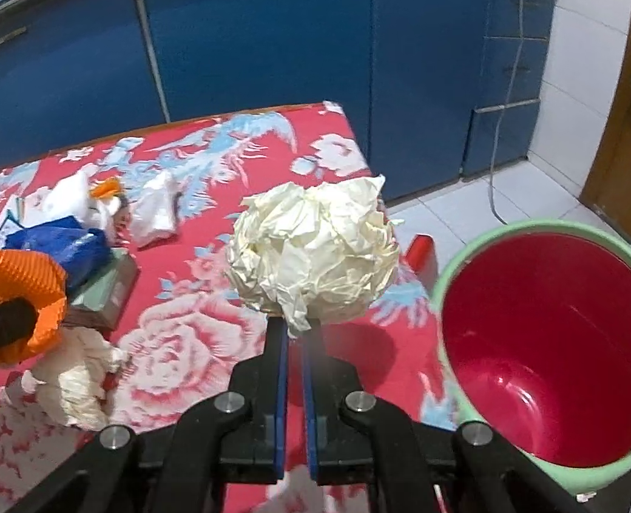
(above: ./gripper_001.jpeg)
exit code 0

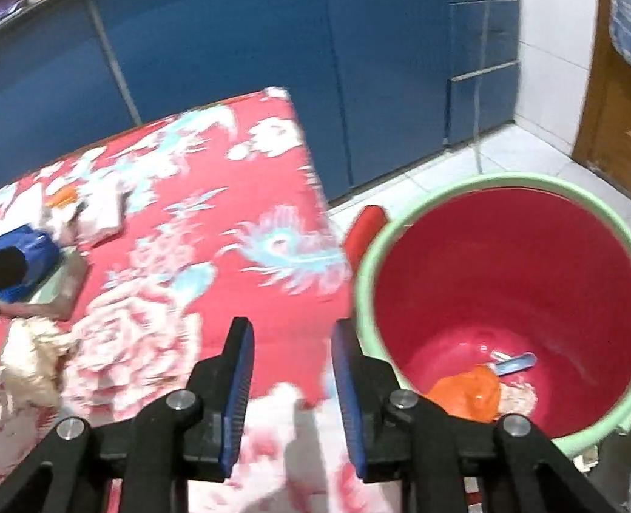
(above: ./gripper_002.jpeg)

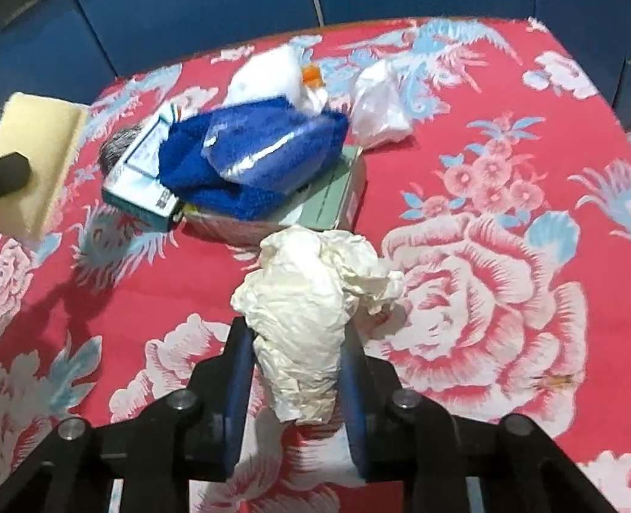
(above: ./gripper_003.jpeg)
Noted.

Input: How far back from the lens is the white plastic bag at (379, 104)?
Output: 0.207 m.
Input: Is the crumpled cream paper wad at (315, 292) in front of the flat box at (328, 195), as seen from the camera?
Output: Yep.
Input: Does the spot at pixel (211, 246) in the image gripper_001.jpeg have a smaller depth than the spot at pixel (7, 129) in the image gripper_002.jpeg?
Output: Yep.
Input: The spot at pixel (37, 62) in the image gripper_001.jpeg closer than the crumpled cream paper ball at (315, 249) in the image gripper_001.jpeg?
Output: Nope.
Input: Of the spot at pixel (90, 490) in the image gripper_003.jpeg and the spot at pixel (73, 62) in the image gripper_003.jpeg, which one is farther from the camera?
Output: The spot at pixel (73, 62) in the image gripper_003.jpeg.
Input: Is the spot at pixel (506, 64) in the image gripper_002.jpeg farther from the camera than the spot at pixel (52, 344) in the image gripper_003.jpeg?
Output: Yep.
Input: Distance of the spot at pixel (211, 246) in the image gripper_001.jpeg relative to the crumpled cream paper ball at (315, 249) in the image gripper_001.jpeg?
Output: 0.185 m.
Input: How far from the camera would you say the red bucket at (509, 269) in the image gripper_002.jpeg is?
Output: 0.365 m.
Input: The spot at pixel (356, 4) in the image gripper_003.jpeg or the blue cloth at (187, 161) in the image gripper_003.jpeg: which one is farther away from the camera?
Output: The spot at pixel (356, 4) in the image gripper_003.jpeg.
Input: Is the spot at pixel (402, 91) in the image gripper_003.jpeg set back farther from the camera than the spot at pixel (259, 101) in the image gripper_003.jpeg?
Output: Yep.
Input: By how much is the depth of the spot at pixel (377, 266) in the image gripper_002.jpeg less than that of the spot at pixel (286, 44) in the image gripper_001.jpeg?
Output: 0.370 m.
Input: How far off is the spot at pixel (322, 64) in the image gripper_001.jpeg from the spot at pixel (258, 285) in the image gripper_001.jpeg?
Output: 0.723 m.
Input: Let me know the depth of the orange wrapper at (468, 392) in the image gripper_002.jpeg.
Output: 0.383 m.
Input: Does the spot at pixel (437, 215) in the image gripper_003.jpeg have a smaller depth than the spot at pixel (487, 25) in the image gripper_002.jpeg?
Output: Yep.
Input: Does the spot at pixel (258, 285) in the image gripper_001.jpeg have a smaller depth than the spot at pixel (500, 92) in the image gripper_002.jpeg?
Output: Yep.
